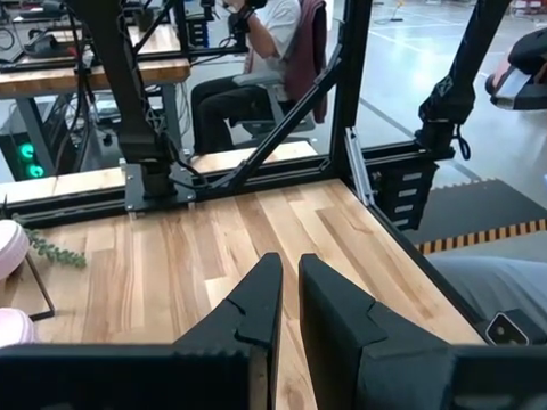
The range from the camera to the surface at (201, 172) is 0.780 m.
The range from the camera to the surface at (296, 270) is 0.566 m.
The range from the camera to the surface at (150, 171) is 0.658 m.
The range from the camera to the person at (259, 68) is 2.064 m.
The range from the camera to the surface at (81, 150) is 2.391 m.
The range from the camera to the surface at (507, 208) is 2.238 m.
